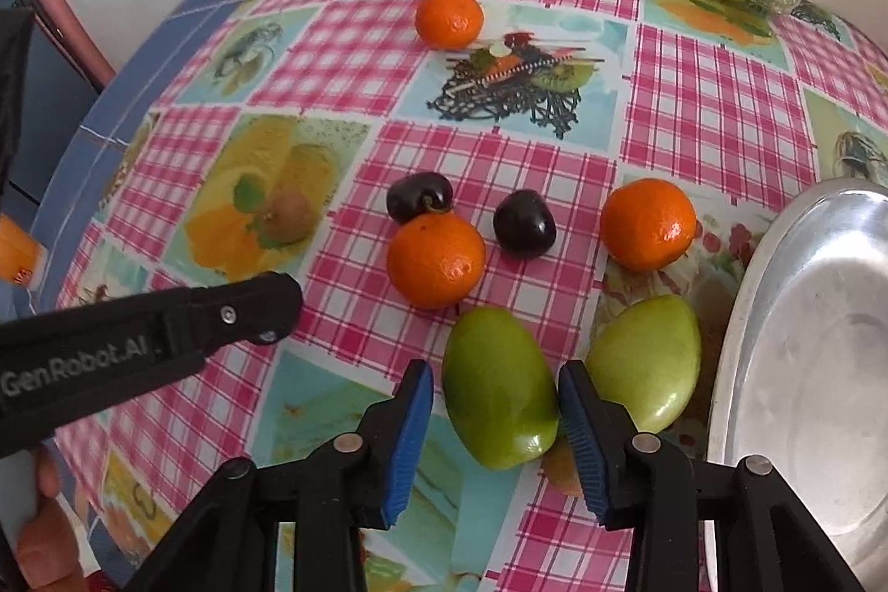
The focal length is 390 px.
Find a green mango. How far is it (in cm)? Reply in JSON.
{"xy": [500, 386], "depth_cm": 11.0}
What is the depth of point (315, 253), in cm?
17.0
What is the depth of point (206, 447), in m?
0.138
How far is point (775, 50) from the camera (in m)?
0.194
